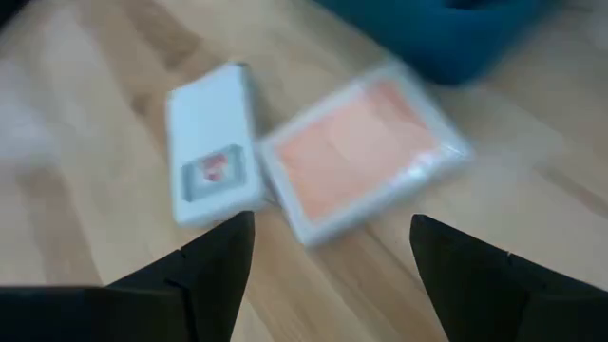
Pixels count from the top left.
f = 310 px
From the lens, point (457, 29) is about 12.0 centimetres away.
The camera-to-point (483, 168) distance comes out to 15.4 centimetres.
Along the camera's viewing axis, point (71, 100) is 29.7 centimetres out.
